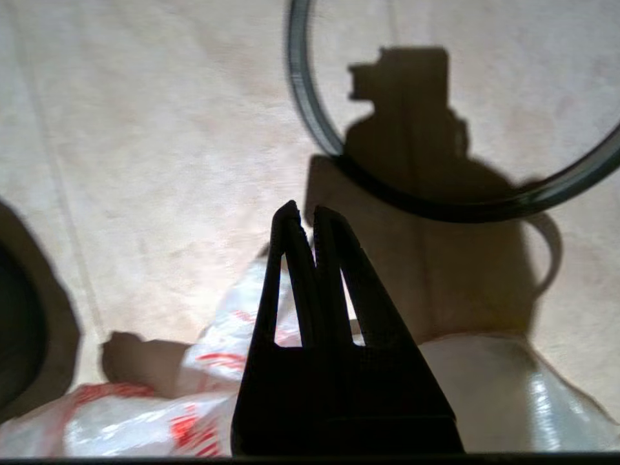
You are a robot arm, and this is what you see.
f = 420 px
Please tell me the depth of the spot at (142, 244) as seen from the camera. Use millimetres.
About 349 mm.
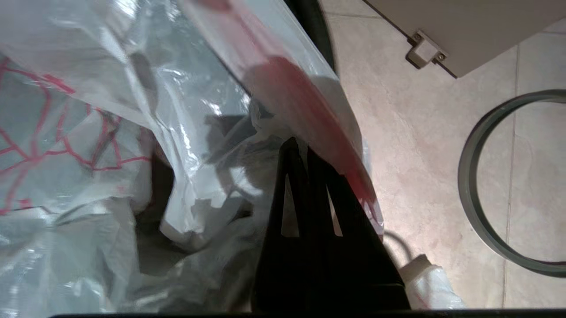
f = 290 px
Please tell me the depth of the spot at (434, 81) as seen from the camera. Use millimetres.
About 403 mm.
